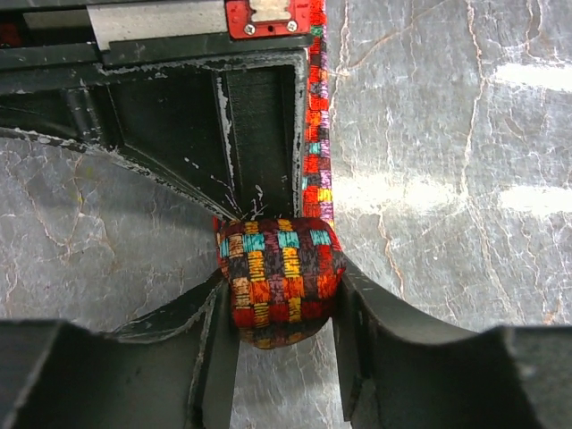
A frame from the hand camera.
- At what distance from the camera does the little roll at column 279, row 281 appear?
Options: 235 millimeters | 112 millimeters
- 112 millimeters
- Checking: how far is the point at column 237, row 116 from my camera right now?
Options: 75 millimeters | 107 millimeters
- 107 millimeters
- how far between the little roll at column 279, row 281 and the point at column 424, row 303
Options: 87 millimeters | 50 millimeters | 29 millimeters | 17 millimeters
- 87 millimeters
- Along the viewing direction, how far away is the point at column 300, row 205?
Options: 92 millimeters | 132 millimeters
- 132 millimeters
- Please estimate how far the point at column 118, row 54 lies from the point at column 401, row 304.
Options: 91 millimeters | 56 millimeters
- 91 millimeters
